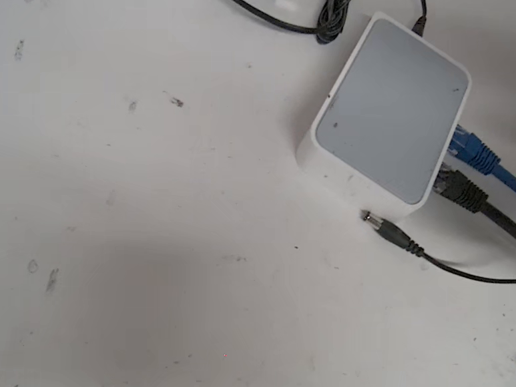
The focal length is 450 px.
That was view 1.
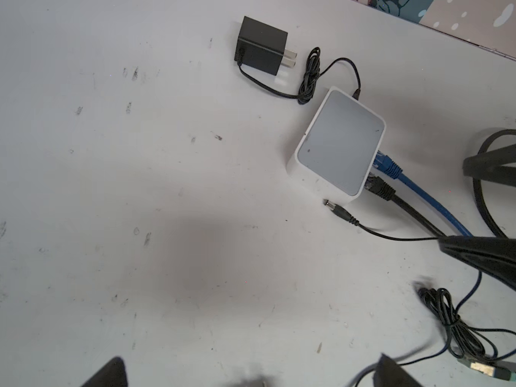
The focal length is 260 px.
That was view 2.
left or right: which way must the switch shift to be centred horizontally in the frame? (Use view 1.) left
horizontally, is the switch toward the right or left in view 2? right
